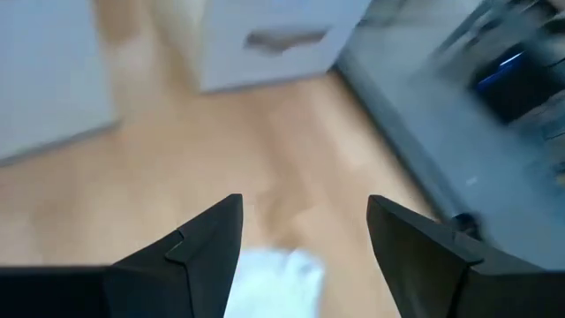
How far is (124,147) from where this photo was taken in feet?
1.273

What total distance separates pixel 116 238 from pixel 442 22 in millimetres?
4069

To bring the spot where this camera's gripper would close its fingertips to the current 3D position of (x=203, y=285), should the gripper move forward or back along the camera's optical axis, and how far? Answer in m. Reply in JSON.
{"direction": "back", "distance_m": 0.046}

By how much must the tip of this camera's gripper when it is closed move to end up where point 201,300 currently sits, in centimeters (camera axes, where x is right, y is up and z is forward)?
(-2.8, -1.3, -4.6)

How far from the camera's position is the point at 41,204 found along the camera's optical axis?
0.322 metres

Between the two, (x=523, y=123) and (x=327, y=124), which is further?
(x=523, y=123)

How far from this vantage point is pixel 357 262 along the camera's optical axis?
1.362 ft

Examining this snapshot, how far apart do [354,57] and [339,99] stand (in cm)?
202.1

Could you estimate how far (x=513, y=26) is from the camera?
254.7 centimetres

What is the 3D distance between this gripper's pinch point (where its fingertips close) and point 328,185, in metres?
0.365

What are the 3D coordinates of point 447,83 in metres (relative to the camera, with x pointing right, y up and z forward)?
(1.565, 0.705, 2.678)

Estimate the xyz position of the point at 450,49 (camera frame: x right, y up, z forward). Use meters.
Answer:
(1.839, 1.176, 3.076)

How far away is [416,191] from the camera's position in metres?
0.522

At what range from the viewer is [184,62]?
498 millimetres

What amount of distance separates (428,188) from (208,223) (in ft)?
1.701

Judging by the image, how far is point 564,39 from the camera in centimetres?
255.7

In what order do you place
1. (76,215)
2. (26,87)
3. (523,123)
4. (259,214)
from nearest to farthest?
(26,87) < (76,215) < (259,214) < (523,123)

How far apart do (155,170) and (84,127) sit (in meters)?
0.100

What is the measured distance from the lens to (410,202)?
1.652ft

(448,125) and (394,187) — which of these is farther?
(448,125)

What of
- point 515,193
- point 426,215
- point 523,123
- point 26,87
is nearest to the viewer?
point 26,87

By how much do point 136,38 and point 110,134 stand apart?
20.5 cm

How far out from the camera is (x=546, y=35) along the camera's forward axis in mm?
2541

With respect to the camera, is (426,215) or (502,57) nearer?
(426,215)

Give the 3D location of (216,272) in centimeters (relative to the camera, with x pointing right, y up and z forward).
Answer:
(-1.7, -2.9, 7.2)

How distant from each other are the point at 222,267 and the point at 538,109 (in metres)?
3.528

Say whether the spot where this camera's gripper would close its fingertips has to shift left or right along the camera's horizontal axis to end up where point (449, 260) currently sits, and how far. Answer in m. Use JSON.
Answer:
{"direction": "right", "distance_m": 0.027}
